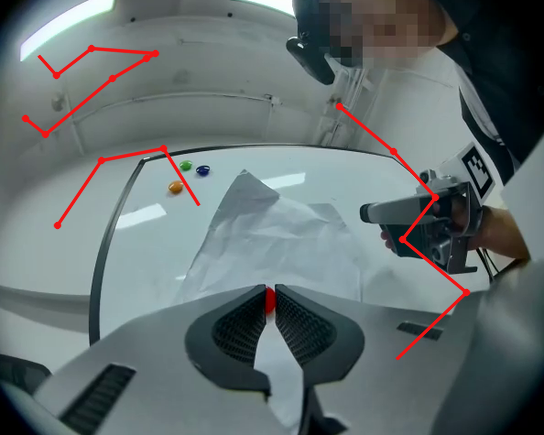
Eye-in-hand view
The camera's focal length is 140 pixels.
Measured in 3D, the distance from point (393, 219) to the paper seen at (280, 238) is 13.9 cm.
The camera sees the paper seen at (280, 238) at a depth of 18.6 cm.
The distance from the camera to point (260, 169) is 29.4 cm.
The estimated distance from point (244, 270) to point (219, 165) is 24.0 cm.
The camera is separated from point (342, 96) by 132.9 cm.
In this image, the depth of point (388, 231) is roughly 14.5 cm.
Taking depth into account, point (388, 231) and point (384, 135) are 244.0 cm apart.
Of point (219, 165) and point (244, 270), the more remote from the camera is point (219, 165).
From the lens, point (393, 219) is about 12.5 cm away.
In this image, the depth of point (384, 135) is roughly 156.5 cm.
